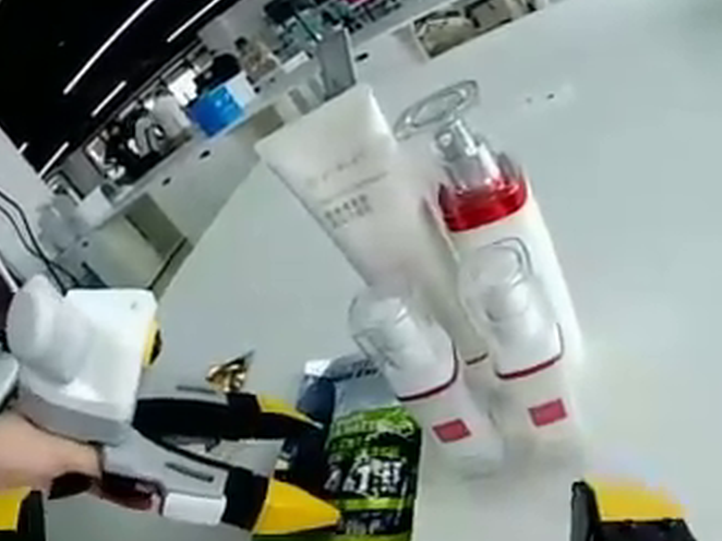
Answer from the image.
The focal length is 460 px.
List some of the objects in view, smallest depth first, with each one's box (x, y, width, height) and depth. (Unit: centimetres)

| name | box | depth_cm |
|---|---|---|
| white squeeze tube | [460, 240, 122, 207] | 15.1 |
| white squeeze tube | [349, 288, 153, 174] | 17.1 |
| white squeeze tube | [255, 85, 231, 277] | 19.1 |
| blue box | [188, 85, 56, 50] | 271.3 |

